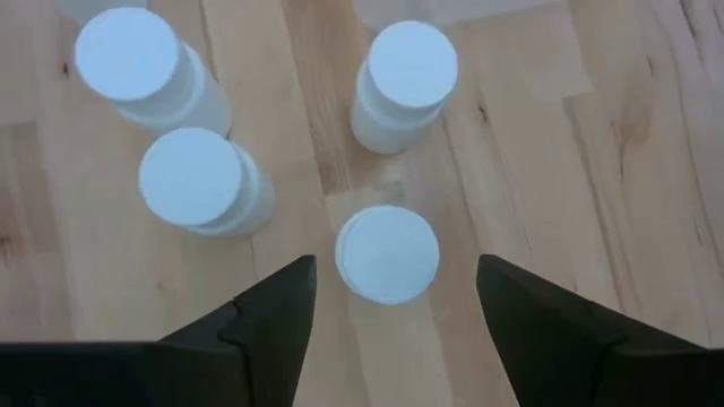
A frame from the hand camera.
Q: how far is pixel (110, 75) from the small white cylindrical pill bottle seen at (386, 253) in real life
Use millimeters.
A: Roughly 116 millimeters.
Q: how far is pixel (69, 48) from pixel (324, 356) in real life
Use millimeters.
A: Roughly 216 millimeters.
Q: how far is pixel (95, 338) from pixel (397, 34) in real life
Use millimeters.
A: Roughly 205 millimeters.
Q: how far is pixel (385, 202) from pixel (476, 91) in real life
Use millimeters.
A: Roughly 87 millimeters.
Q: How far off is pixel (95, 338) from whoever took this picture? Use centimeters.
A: Roughly 18.6 centimeters.
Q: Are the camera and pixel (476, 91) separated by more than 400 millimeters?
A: No.
